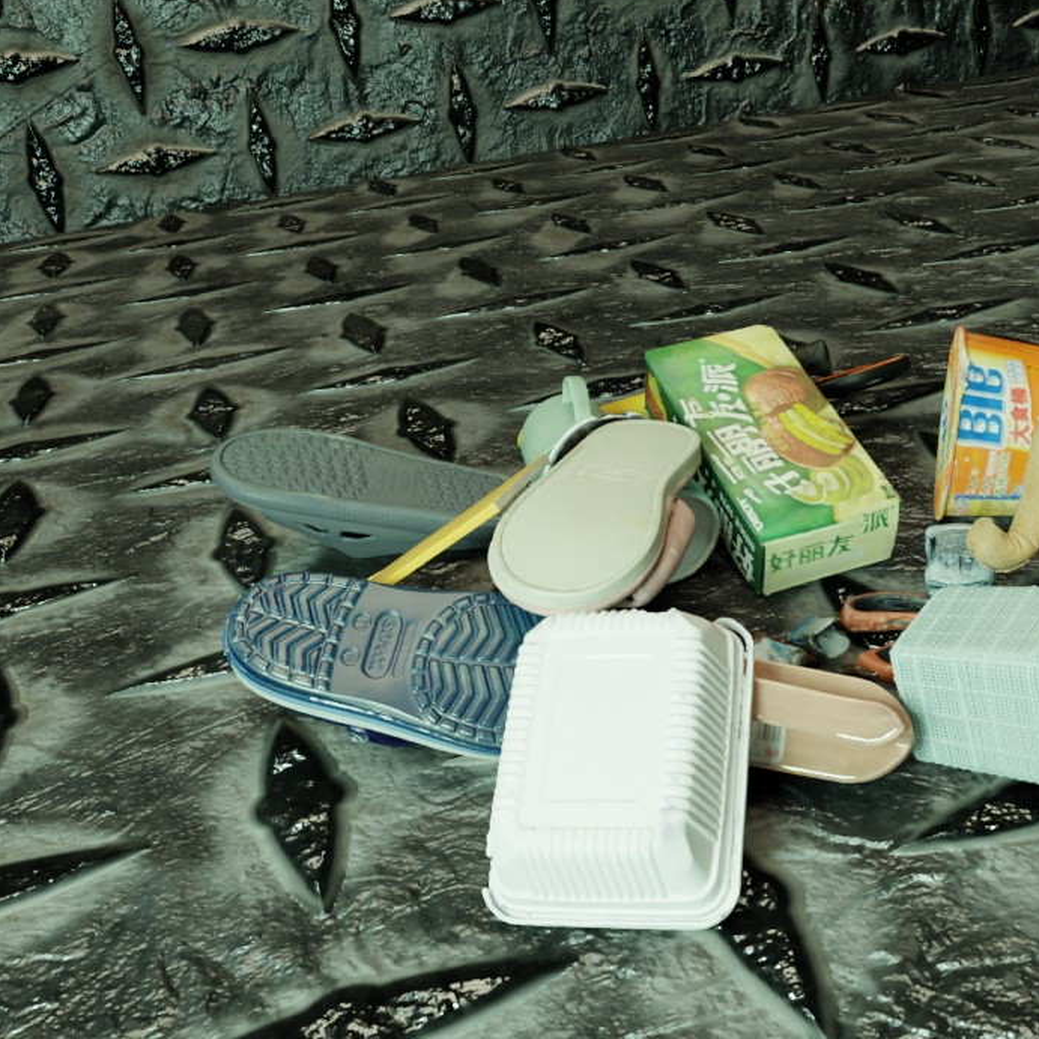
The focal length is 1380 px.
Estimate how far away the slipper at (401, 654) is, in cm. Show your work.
Opposite edges: (225, 623), (513, 685)
True size across the line of sight ≈ 18.3 cm
Apparent size = √((513 − 225)² + (685 − 623)²) = 295 px
Distance = focal length × true size / apparent size = 1380 × 18.3 / 295 = 85.6 cm
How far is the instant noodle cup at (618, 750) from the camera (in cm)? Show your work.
Opposite edges: (618, 611), (618, 928)
True size across the line of sight ≈ 16.5 cm
Apparent size = 928 − 611 = 317 px
Distance = focal length × true size / apparent size = 1380 × 16.5 / 317 = 71.8 cm
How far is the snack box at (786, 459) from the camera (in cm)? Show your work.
Opposite edges: (707, 336), (839, 573)
True size across the line of sight ≈ 21.1 cm
Apparent size = √((839 − 707)² + (573 − 336)²) = 271 px
Distance = focal length × true size / apparent size = 1380 × 21.1 / 271 = 107.4 cm
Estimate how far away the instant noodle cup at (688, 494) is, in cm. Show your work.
Opposite edges: (576, 418), (711, 553)
True size across the line of sight ≈ 14.6 cm
Apparent size = √((711 − 576)² + (553 − 418)²) = 191 px
Distance = focal length × true size / apparent size = 1380 × 14.6 / 191 = 105.5 cm
